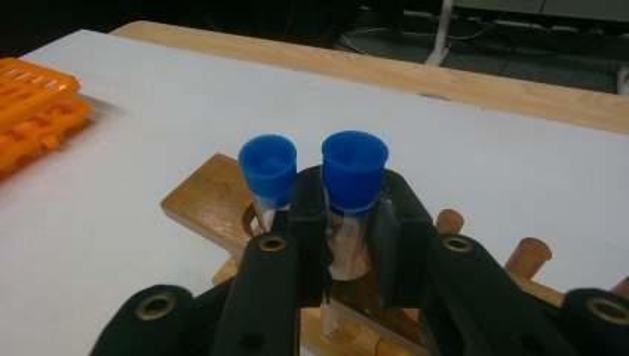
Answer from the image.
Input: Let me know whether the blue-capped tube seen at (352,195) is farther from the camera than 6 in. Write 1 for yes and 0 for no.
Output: 0
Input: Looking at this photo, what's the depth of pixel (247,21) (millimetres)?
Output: approx. 1449 mm
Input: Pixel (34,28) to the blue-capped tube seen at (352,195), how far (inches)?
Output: approx. 50.0 in
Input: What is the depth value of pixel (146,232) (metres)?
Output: approx. 0.227 m
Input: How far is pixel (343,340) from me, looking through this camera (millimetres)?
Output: approx. 151 mm
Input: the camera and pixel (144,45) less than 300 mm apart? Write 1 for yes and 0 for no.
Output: 0
